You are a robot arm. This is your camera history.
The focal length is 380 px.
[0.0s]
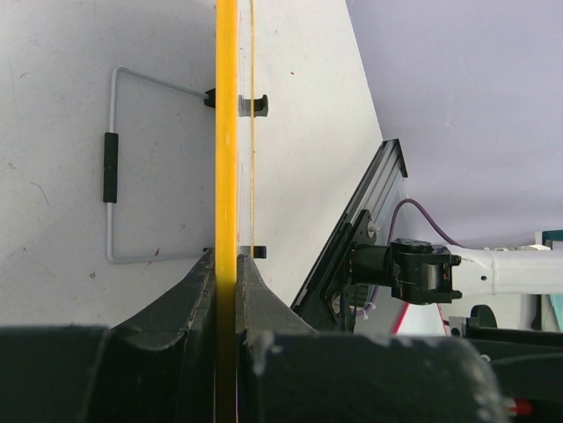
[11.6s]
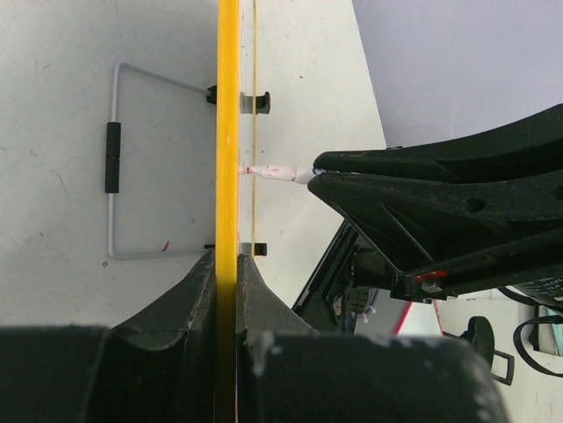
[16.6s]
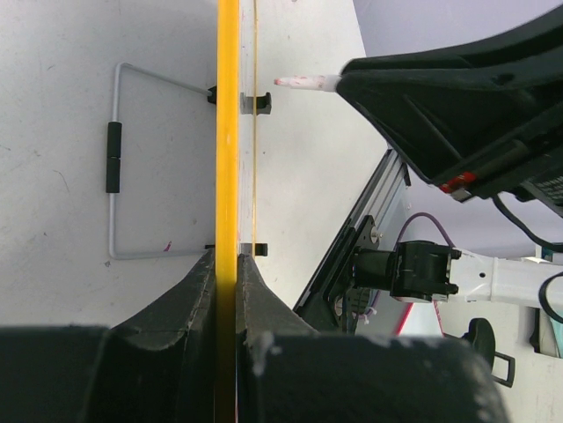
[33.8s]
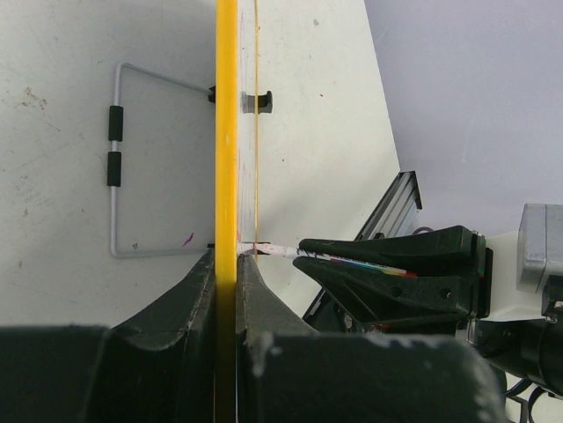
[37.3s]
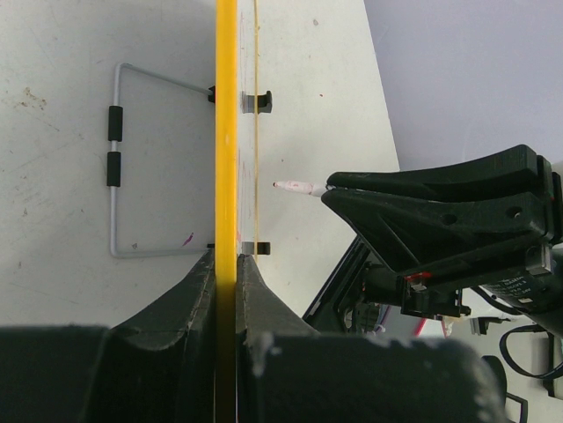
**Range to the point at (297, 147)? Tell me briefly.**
It's about 48.8 cm away.

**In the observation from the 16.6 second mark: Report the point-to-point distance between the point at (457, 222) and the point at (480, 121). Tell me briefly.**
I get 72.2 cm.

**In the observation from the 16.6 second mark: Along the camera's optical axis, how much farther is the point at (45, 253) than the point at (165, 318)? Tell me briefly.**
Depth difference is 15.8 cm.

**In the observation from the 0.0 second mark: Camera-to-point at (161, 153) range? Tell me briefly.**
It's 32.1 cm away.

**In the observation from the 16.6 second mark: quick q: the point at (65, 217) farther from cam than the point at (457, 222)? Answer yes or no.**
no

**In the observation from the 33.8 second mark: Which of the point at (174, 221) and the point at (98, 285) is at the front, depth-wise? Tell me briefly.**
The point at (98, 285), by the look of it.

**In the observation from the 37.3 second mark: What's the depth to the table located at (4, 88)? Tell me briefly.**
Estimated at 22.0 cm.

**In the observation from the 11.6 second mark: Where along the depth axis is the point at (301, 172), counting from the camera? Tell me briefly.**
22.5 cm or so.

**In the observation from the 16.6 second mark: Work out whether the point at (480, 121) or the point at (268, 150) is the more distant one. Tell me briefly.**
The point at (268, 150) is farther.

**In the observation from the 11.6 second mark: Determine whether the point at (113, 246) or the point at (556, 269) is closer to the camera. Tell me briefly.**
The point at (556, 269) is closest.

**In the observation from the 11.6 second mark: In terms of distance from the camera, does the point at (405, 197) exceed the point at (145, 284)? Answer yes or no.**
no

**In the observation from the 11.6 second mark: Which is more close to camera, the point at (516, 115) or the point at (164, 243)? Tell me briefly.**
Closer: the point at (164, 243)

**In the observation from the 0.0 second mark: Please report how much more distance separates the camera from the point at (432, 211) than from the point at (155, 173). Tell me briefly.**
Around 55.2 cm deeper.

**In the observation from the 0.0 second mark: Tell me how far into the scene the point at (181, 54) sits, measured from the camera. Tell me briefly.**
The depth is 33.9 cm.

